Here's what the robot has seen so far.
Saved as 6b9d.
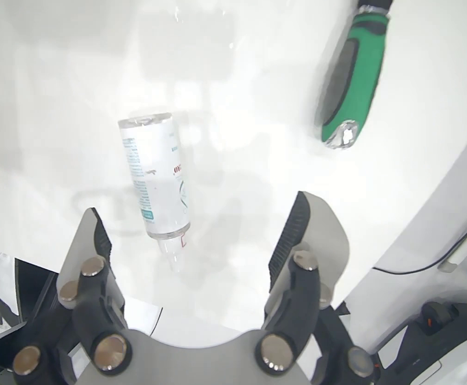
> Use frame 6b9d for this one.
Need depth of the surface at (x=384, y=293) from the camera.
104.9cm
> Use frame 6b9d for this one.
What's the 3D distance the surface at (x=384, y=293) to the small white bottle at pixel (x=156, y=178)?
124.0cm
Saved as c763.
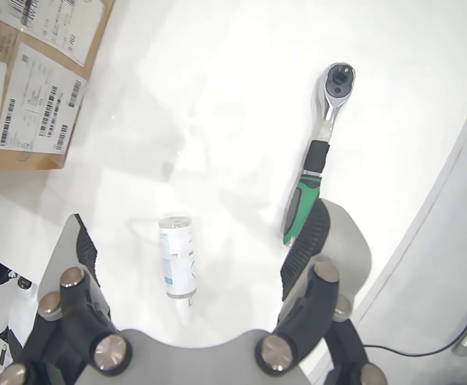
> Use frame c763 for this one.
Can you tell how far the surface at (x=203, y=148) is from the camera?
26.7cm
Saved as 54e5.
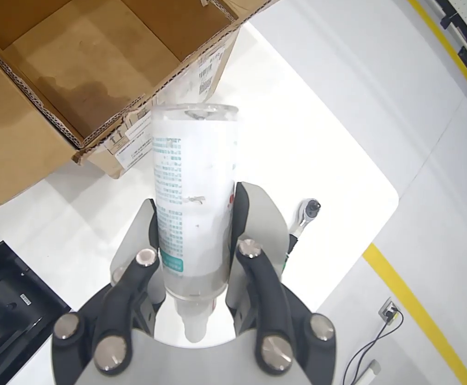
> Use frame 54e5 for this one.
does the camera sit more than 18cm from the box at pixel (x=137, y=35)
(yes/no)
yes
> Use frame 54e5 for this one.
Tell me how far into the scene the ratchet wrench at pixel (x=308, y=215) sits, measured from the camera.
41.4cm
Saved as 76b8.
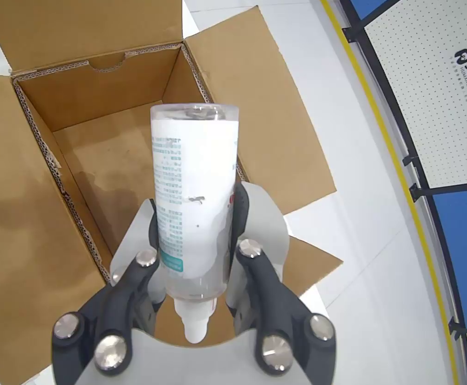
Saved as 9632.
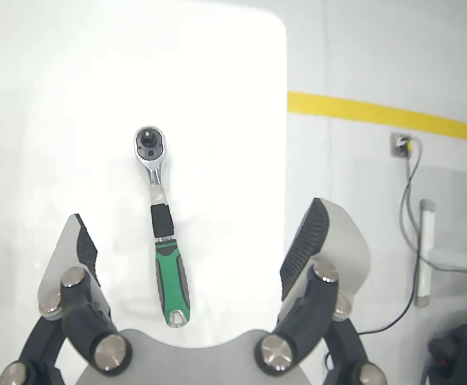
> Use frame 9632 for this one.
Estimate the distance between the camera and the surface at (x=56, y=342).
6.9cm
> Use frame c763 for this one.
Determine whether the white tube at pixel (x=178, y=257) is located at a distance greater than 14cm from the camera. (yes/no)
yes
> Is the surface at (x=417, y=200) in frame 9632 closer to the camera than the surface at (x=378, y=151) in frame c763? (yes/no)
no
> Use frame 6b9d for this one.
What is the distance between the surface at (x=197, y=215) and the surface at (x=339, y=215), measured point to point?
13.5cm
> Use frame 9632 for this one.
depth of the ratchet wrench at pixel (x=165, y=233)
20.7cm
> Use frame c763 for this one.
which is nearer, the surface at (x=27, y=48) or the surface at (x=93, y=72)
the surface at (x=27, y=48)
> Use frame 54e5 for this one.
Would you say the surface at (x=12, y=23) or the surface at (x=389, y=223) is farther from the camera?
the surface at (x=389, y=223)
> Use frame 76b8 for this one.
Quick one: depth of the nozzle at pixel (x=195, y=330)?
11.8cm
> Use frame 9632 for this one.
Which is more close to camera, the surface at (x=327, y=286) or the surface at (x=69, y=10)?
the surface at (x=327, y=286)
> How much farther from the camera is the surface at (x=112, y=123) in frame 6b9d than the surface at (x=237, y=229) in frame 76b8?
7.2cm
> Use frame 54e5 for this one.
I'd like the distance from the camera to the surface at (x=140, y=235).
9.3cm
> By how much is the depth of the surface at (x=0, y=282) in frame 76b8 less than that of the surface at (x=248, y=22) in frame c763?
7.6cm
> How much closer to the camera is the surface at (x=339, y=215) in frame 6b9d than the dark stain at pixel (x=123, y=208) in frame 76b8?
16.4cm
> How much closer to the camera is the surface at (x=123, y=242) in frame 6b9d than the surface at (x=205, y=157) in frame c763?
4.9cm
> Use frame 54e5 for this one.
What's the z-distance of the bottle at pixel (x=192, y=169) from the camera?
8.4cm
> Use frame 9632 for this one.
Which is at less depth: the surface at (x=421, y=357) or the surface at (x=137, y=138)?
the surface at (x=137, y=138)
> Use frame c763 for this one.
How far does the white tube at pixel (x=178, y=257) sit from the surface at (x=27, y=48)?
25.8cm
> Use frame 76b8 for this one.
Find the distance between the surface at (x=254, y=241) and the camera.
8.9cm
